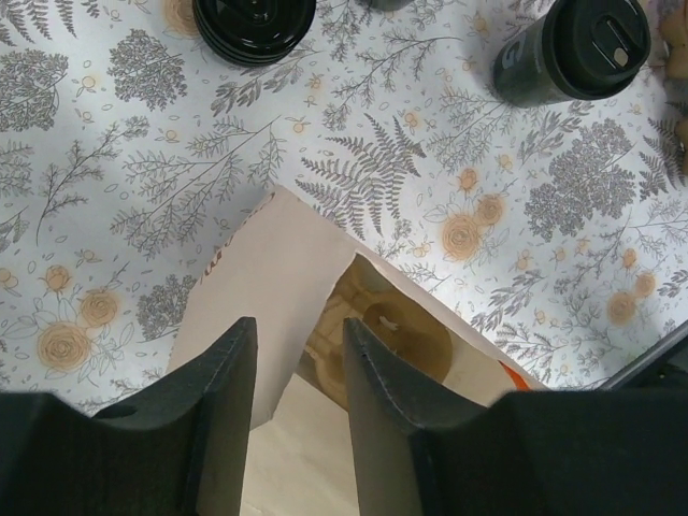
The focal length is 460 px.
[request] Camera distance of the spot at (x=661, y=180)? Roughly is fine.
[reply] Estimated at 21 inches.
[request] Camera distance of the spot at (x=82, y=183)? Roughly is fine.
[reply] Estimated at 14 inches.
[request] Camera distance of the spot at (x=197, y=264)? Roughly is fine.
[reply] Estimated at 15 inches.
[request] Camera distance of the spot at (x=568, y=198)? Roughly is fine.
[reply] Estimated at 20 inches.
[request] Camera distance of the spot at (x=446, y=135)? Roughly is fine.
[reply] Estimated at 18 inches.
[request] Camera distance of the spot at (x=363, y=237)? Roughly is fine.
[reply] Estimated at 17 inches.
